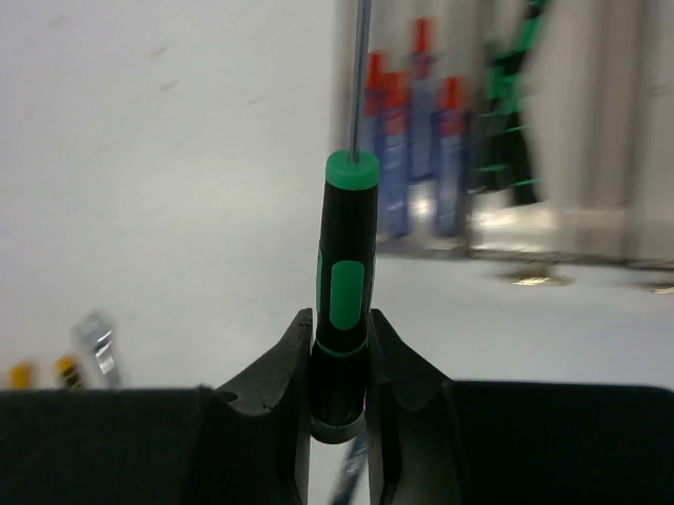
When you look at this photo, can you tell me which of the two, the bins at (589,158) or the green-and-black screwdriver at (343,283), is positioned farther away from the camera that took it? The bins
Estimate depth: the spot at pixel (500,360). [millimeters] 283 millimeters
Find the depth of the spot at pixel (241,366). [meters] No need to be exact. 0.31 meters
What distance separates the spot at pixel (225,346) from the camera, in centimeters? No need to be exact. 31 centimeters
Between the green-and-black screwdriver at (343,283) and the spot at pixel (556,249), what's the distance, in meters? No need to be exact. 0.22 meters
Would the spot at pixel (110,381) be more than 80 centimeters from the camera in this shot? No
